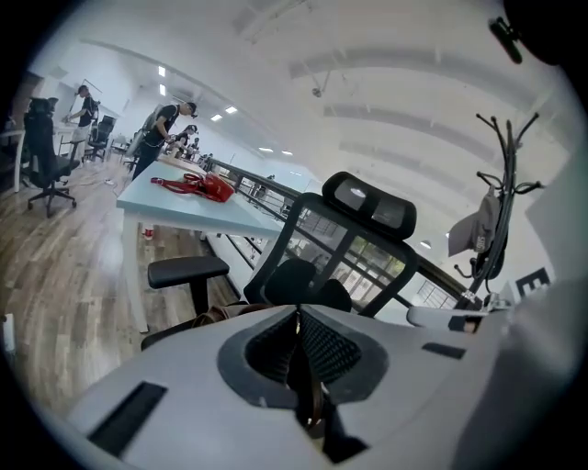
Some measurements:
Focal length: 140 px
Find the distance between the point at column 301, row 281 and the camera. ~48.7cm
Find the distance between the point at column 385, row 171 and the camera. ~349.4cm
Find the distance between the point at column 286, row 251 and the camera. ~53.0cm
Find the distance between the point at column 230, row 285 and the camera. ~120.9cm
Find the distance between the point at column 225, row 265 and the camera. ~42.5cm
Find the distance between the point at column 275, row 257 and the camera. ~53.2cm
